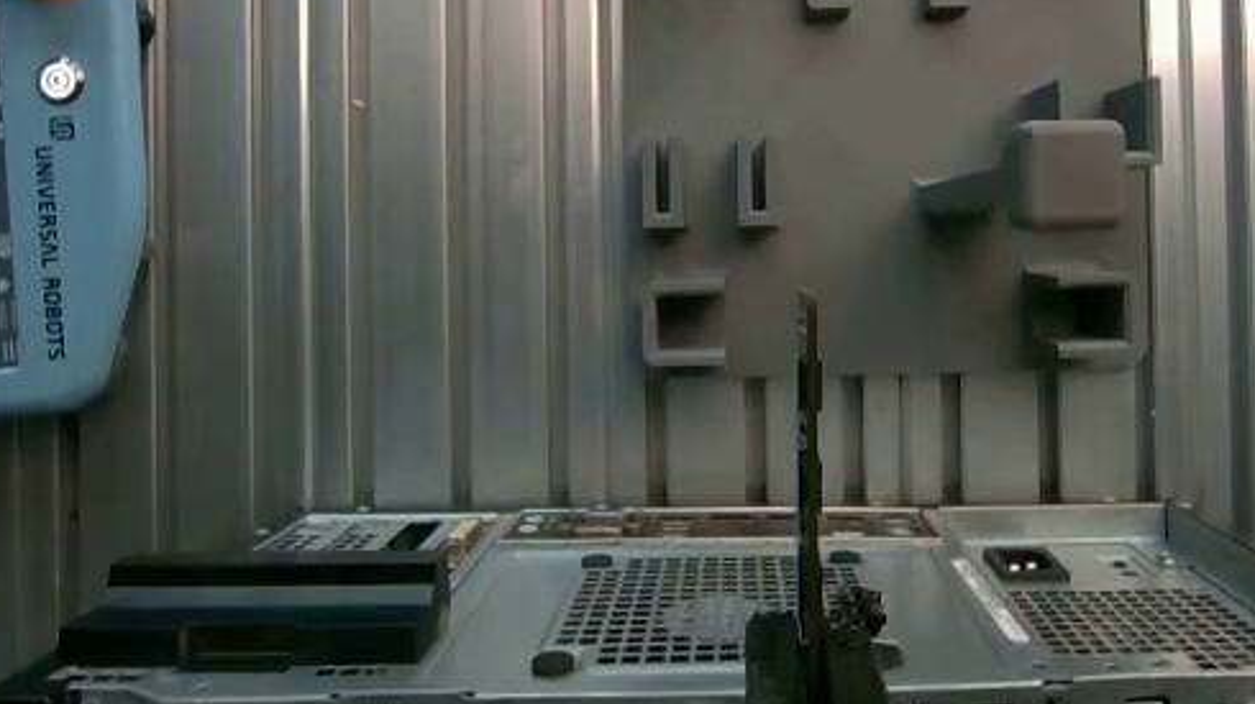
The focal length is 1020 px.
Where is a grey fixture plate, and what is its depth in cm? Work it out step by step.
Location: (887, 98)
Opposite edges: (622, 107), (1137, 99)
Apparent size = sqrt((1137 - 622)**2 + (107 - 99)**2) = 515 px
Actual size ~ 19.8 cm
Distance = focal length * actual size / apparent size = 1020 * 19.8 / 515 = 39.2 cm
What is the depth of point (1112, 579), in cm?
35.2
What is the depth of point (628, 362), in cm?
40.5
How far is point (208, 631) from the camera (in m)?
0.256
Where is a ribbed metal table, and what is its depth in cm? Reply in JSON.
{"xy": [390, 121], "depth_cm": 40.6}
